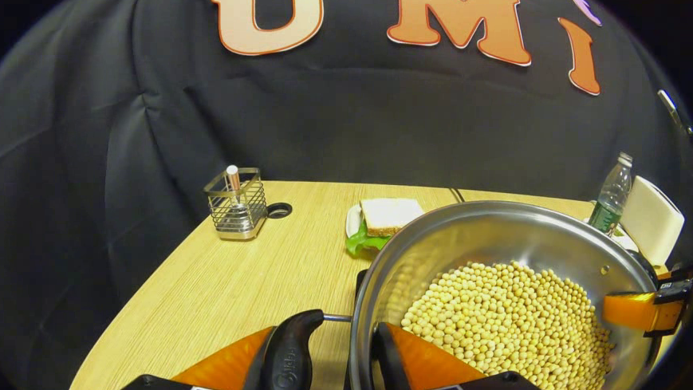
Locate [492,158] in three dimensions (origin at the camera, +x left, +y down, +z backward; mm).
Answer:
(-379, -115, -579)

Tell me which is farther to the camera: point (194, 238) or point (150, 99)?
point (150, 99)

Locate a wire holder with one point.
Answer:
(235, 202)

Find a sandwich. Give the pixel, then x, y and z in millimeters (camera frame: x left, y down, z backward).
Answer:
(383, 218), at (-59, 43, -404)

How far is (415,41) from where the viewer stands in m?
0.466

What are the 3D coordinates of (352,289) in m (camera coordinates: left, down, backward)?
(-0.010, 0.140, -0.316)

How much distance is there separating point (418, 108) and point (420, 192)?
0.228 meters

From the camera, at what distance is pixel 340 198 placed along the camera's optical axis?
22.20 inches

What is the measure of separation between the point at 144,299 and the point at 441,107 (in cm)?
71.2

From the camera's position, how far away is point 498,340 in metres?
0.137

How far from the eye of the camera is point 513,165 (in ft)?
1.889

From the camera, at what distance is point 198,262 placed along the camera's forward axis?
1.121ft

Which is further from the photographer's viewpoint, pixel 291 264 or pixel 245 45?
pixel 245 45

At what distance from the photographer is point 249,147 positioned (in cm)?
66.3

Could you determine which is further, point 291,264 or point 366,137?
point 366,137

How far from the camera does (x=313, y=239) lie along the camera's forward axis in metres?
0.417

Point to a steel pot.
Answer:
(490, 234)

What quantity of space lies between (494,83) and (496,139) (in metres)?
0.161

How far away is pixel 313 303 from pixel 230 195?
0.219 m

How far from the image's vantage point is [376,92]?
1.794 feet
